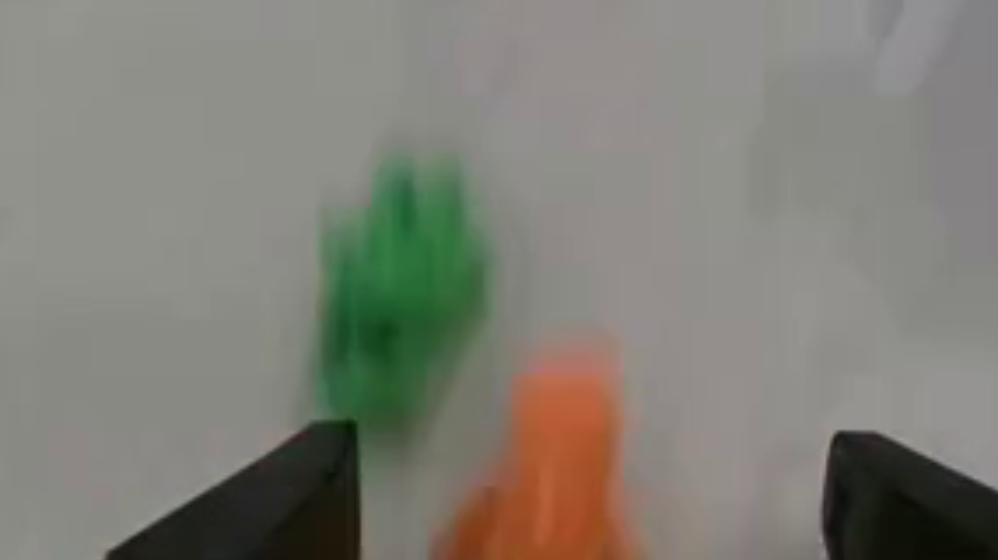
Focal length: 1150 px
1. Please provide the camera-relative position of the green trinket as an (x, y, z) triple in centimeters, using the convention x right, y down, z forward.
(-1.0, 0.1, 14.1)
